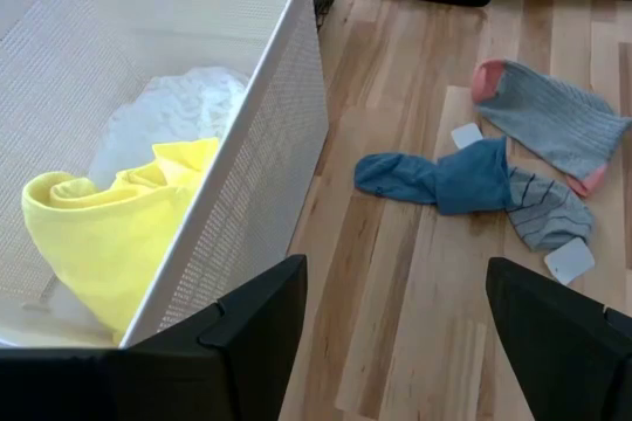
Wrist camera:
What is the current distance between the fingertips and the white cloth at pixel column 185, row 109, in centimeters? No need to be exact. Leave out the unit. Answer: 40
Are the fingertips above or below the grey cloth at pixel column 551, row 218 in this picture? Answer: Below.
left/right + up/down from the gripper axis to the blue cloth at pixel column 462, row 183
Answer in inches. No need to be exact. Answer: right by 4, down by 2
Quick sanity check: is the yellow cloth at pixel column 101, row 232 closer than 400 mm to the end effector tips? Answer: Yes.
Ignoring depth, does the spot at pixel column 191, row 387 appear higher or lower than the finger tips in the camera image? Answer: Lower.
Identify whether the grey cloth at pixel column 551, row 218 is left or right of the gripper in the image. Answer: right
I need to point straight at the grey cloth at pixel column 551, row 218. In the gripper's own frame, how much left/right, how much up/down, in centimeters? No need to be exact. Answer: right by 19, down by 9
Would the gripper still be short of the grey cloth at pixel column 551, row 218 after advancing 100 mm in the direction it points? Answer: Yes.
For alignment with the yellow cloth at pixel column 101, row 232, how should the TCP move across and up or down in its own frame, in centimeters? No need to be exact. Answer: left by 21, down by 6
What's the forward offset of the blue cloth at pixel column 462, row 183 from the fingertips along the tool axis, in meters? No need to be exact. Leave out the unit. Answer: 0.31
